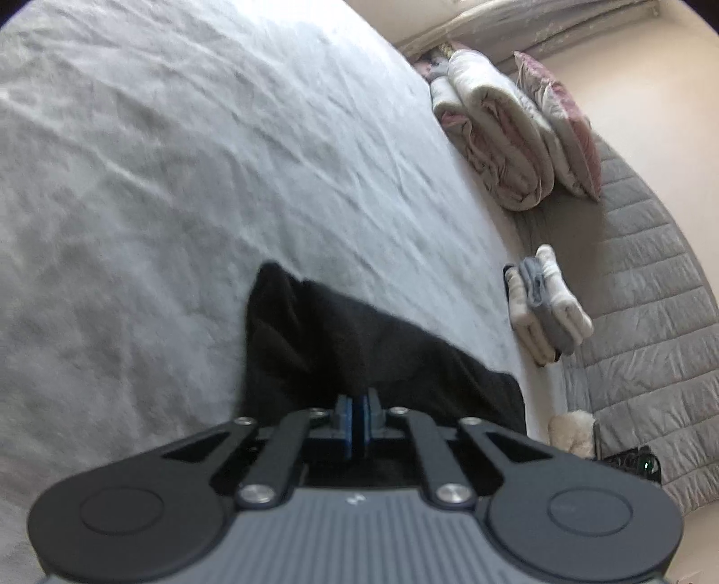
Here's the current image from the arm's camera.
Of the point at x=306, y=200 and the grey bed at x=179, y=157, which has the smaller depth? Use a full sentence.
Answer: Of the two, the point at x=306, y=200 and the grey bed at x=179, y=157, the one nearest the camera is the grey bed at x=179, y=157.
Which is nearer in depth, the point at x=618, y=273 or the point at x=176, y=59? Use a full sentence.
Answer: Looking at the point at x=618, y=273 and the point at x=176, y=59, the camera sits closer to the point at x=176, y=59.
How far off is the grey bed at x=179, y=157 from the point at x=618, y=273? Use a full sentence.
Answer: Measured in 3D, the distance from the point at x=618, y=273 to the grey bed at x=179, y=157 is 46.9 inches.
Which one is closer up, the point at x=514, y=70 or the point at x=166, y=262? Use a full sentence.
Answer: Depth-wise, of the point at x=514, y=70 and the point at x=166, y=262, the nearer is the point at x=166, y=262.
